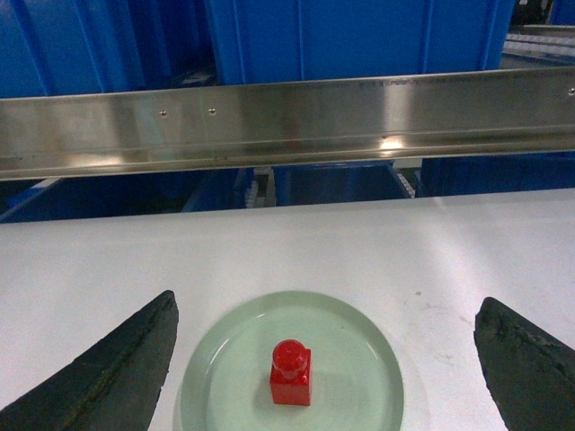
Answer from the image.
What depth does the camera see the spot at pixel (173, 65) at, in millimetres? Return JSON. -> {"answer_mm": 531}
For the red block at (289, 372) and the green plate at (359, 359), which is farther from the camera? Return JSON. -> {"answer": "green plate"}
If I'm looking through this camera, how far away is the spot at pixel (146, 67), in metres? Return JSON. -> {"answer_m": 0.438}
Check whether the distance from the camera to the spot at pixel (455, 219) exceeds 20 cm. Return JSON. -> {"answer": true}
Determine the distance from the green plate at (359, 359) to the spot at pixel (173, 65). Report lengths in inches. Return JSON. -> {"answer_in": 18.8}
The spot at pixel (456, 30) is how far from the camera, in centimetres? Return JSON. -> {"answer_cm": 37.3}
